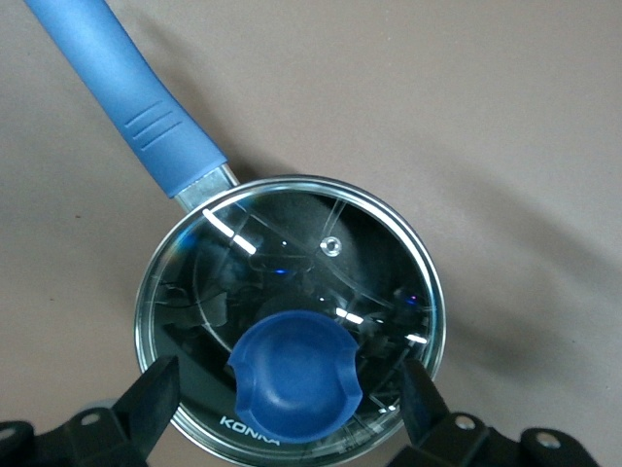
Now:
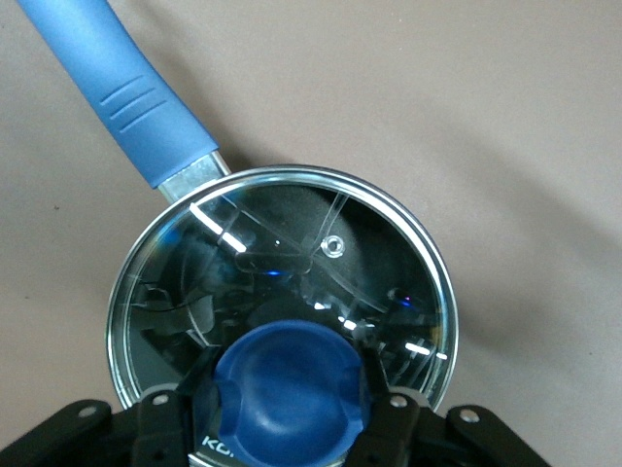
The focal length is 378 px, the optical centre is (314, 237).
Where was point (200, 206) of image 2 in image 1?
[214, 213]
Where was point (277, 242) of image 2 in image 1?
[284, 243]
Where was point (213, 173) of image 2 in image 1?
[223, 184]
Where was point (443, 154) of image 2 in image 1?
[432, 159]
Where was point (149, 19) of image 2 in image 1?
[160, 43]
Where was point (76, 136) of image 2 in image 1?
[95, 151]
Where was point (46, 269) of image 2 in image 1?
[68, 272]
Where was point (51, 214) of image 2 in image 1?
[72, 222]
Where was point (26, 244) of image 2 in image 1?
[50, 250]
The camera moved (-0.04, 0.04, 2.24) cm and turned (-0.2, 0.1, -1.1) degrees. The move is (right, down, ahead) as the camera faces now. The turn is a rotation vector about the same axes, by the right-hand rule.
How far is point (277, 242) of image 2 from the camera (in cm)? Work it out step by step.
Same point in image 1: (284, 243)
Lens distortion: small
Corrected for the turn = (284, 243) rotated by (0.2, -0.1, 1.1) degrees = (283, 241)
Disparity in x = 283 - 277 = 6 px, too small to triangulate
Depth ~ 19.0 cm
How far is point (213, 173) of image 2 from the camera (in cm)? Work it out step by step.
Same point in image 1: (223, 184)
Lens distortion: small
Corrected for the turn = (223, 184) rotated by (0.2, -0.1, 1.1) degrees = (223, 181)
Disparity in x = 223 - 213 = 10 px
Pixels from centre = 223 - 314 = -91 px
Depth = (focal length * move right - pixels from centre * move ahead) / disparity = (378 * (-0.04) - (-91) * 2.24) / 10 = (-15.12 - (-203.84)) / 10 = 188.72 / 10 = 18.9 cm
